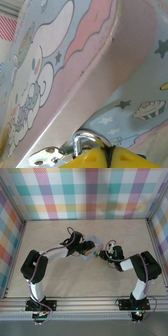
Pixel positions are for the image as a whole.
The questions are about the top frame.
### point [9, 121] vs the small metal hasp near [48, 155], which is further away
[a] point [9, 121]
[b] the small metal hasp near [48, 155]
a

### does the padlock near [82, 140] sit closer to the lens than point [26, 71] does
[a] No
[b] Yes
b

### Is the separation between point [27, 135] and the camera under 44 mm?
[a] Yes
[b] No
b

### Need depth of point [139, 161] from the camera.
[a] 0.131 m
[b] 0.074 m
b

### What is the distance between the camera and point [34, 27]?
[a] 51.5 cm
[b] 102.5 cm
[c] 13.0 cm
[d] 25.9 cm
c

